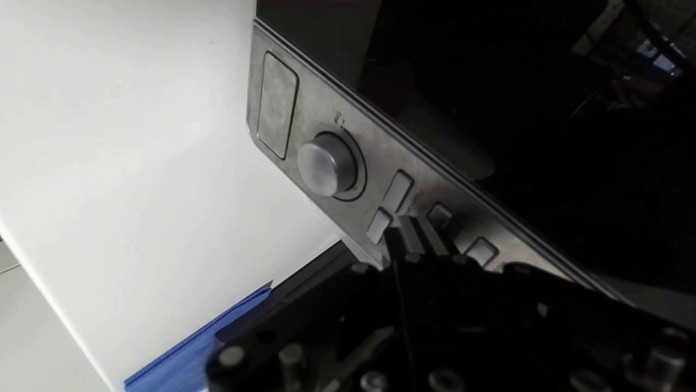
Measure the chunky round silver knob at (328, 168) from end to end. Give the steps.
Real size ≈ 3.0 cm
Edges: (312, 140), (343, 192)
Size in pixels = √((343 − 312)² + (192 − 140)²) = 61 px
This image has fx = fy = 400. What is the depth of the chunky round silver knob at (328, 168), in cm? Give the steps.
Distance = focal length × real size / size in pixels = 400 × 3.0 / 61 = 19.7 cm
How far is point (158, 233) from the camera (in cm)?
29.3
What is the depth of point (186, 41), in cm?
20.2
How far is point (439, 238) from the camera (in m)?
0.149
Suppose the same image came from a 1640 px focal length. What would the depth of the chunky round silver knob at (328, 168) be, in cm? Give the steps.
Distance = focal length × real size / size in pixels = 1640 × 3.0 / 61 = 80.7 cm
